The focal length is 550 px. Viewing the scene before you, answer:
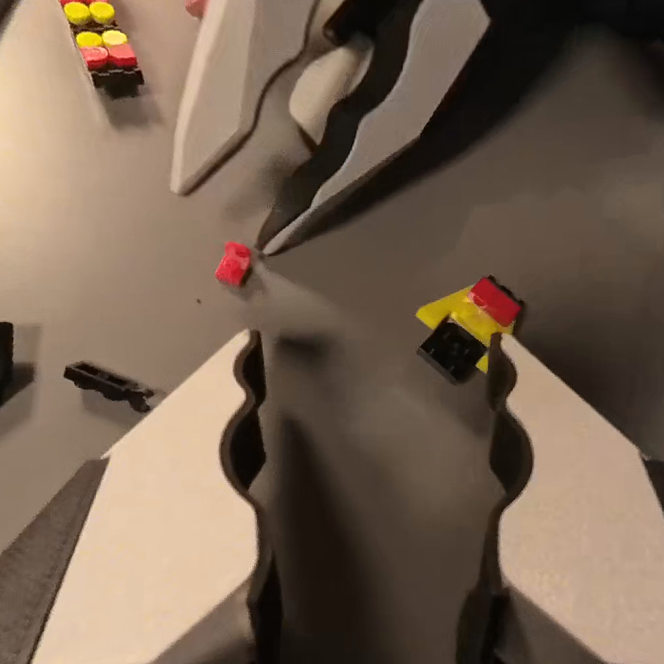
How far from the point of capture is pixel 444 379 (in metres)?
0.176

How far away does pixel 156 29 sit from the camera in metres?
0.233

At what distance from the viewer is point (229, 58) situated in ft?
0.495

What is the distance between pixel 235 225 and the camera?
193mm

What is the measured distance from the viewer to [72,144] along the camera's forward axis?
19.7cm

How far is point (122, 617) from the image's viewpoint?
6.6cm

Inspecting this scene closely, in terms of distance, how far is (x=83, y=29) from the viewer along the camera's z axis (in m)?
0.213

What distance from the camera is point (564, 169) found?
0.238 meters
